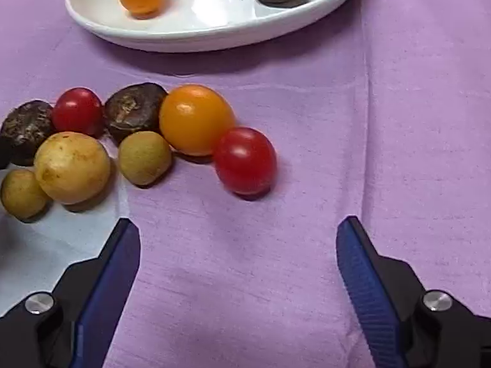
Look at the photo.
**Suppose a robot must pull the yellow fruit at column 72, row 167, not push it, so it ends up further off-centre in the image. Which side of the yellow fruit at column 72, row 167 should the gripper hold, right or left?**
left

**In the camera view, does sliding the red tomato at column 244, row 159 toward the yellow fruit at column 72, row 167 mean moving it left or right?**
left

